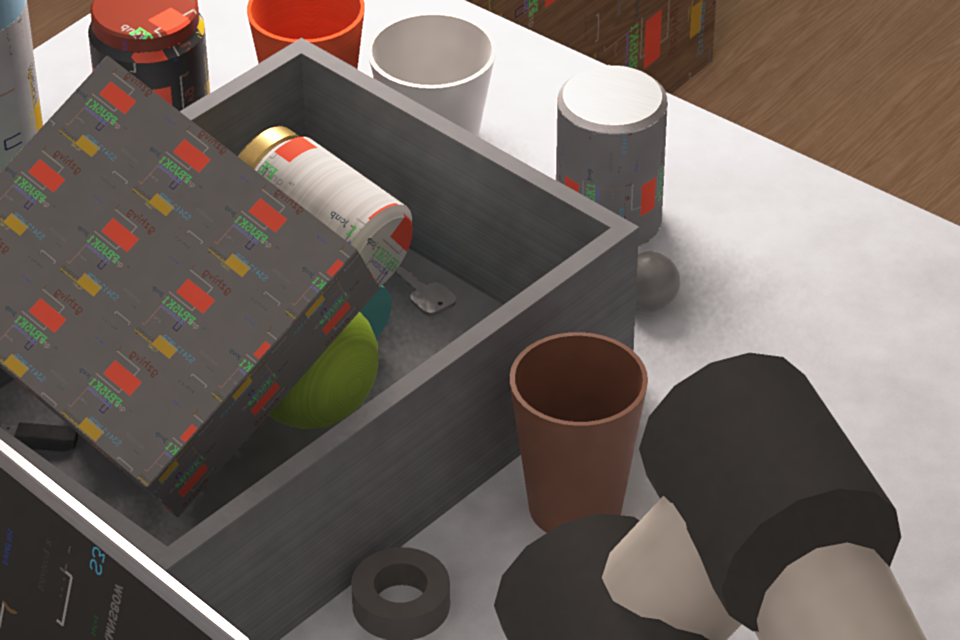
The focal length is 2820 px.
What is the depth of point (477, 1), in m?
3.102
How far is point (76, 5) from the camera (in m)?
3.724
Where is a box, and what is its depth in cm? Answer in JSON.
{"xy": [160, 285], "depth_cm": 163.6}
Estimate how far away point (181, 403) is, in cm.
160.7
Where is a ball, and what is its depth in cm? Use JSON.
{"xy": [656, 281], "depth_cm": 185.7}
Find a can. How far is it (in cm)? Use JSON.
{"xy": [614, 142], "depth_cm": 186.1}
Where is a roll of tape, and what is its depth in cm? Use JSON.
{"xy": [402, 614], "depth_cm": 165.2}
